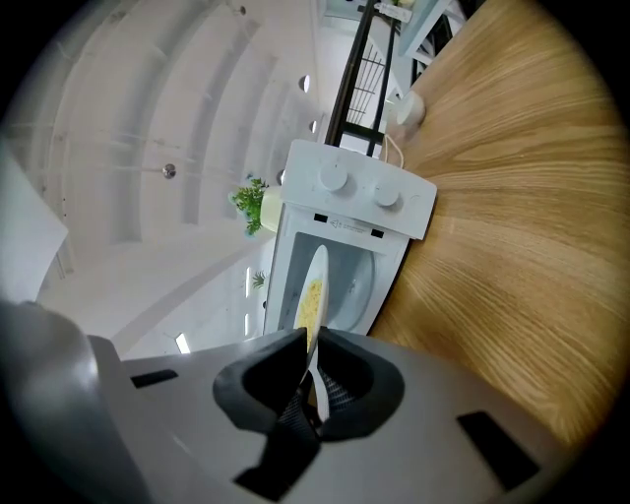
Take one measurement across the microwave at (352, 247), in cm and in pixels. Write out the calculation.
Physical span ≈ 23.8 cm
Endpoints: (276, 235), (404, 256)
Span in the image = sqrt((404 - 276)^2 + (256 - 235)^2) = 130 px
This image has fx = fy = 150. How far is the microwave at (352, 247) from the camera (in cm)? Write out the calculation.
Depth = focal length * physical span / span in the image = 150 * 23.8 / 130 = 27.5 cm
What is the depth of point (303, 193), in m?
0.205
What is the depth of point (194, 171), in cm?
215.4
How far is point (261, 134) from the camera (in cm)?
338.4
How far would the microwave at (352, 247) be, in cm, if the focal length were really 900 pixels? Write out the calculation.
Depth = focal length * physical span / span in the image = 900 * 23.8 / 130 = 164.8 cm
